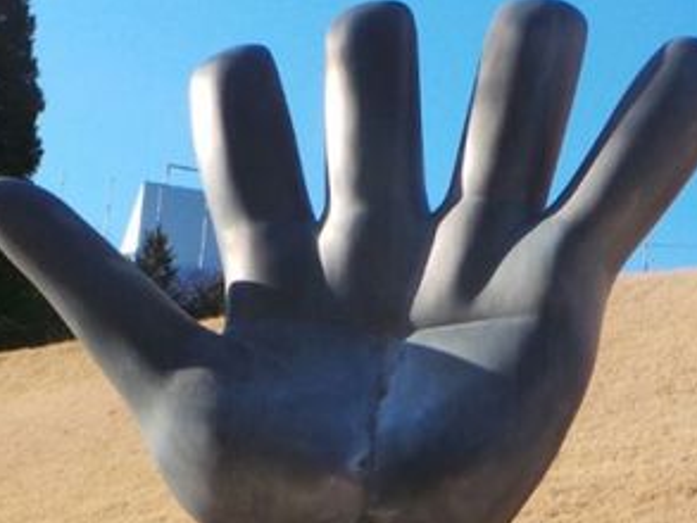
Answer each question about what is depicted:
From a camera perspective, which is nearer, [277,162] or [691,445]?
[277,162]

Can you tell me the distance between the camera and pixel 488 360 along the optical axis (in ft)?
9.65

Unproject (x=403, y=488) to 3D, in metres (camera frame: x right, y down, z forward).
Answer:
(0.12, 0.49, 2.85)

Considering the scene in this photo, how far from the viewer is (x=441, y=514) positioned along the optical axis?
286 cm

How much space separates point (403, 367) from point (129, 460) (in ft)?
32.3

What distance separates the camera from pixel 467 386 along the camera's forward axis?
2914 mm

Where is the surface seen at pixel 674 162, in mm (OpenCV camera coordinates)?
(765, -231, 3105)

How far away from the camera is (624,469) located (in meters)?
9.21

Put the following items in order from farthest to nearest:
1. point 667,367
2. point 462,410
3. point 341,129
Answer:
point 667,367 > point 341,129 > point 462,410

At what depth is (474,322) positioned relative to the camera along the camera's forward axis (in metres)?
3.03

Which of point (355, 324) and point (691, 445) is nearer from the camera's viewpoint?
point (355, 324)

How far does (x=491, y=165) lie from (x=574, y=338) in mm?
529

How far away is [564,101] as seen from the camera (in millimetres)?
3352

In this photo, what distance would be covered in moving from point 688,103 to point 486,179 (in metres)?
0.51

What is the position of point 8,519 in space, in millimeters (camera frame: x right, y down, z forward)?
(-2826, 2149, 11026)

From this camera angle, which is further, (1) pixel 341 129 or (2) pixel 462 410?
(1) pixel 341 129

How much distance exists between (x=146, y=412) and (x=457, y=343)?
734 millimetres

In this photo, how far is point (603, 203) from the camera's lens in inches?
121

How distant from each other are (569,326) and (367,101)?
33.2 inches

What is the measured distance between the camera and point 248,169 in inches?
132

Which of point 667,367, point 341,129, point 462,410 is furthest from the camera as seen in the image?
point 667,367

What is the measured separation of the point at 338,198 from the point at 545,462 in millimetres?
873

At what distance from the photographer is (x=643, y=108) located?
10.3 feet
